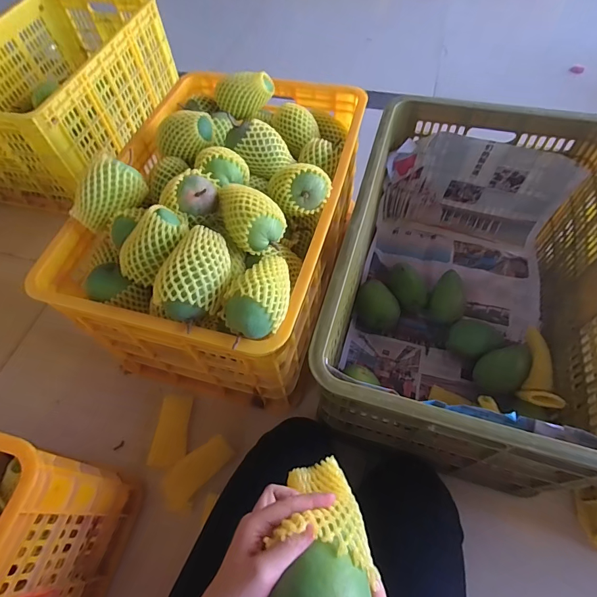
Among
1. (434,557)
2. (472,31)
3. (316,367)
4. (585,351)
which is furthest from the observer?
(472,31)

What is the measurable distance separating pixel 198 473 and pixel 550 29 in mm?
1843

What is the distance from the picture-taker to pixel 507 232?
0.87 m

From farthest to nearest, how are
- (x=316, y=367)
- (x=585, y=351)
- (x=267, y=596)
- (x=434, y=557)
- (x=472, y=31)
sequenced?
1. (x=472, y=31)
2. (x=585, y=351)
3. (x=434, y=557)
4. (x=316, y=367)
5. (x=267, y=596)

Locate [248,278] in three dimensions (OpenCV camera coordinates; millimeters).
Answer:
(-63, -25, 472)

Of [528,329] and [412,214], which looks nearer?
[528,329]

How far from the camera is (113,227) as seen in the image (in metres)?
0.58

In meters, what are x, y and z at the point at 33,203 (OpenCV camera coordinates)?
(-0.721, -0.259, 1.026)

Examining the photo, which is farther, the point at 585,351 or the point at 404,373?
the point at 404,373

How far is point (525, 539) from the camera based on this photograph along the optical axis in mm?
647

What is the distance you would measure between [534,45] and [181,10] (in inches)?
61.53

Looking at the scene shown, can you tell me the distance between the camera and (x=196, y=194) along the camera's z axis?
21.25 inches

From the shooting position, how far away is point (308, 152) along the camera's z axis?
2.229 ft

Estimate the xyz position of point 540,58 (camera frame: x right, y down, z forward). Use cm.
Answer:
(82.4, -81.9, 128.4)

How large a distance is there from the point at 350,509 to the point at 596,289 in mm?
521

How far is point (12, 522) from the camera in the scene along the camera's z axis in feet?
1.29

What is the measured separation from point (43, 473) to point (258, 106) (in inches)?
27.86

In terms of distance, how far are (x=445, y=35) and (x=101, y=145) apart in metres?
1.23

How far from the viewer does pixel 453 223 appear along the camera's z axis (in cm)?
89.9

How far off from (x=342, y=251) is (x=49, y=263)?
1.463 feet

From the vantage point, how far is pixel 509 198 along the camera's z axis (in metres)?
0.81

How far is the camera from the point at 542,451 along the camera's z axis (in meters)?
0.40

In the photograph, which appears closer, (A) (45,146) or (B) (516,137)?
(B) (516,137)
